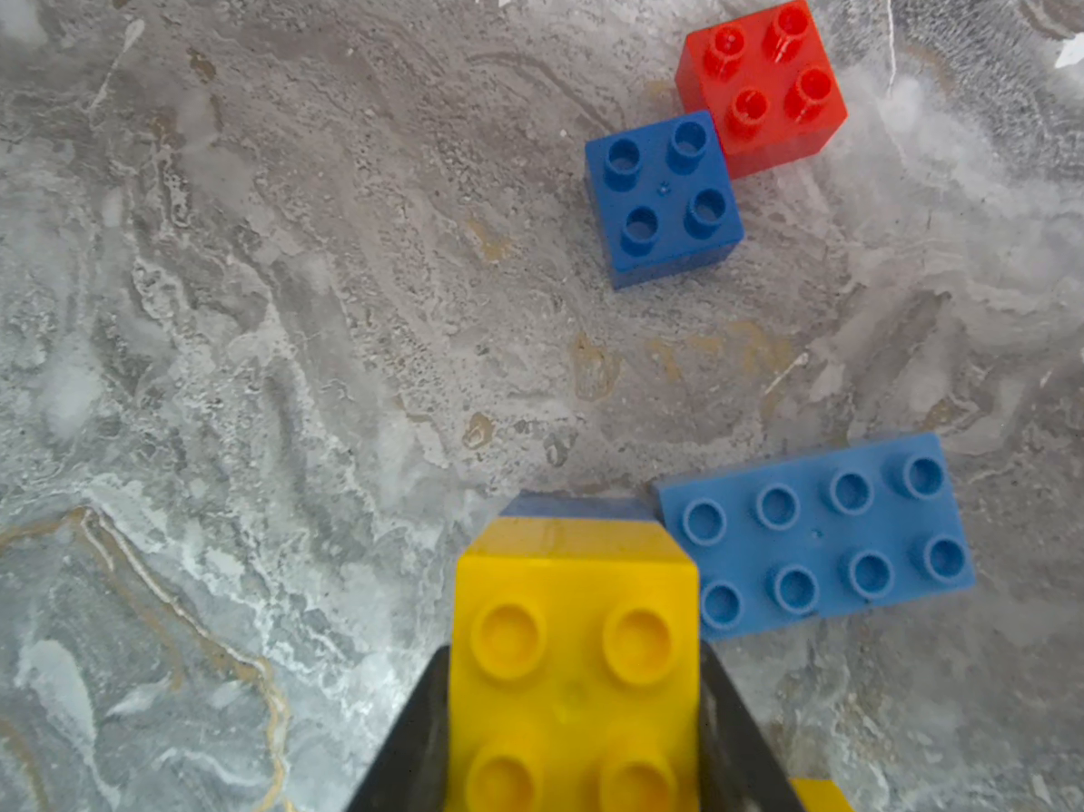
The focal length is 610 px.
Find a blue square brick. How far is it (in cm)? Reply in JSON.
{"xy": [663, 197], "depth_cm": 14.7}
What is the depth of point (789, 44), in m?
0.146
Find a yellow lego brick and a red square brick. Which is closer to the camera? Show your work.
Yellow lego brick: pixel (575, 682), depth ~ 7.5 cm
Red square brick: pixel (763, 83), depth ~ 15.0 cm
Compare the depths: 7.5 < 15.0
Closer: yellow lego brick
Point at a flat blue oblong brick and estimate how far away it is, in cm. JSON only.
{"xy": [820, 537], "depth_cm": 13.7}
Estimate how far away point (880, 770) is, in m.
0.143
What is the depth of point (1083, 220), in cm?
16.0
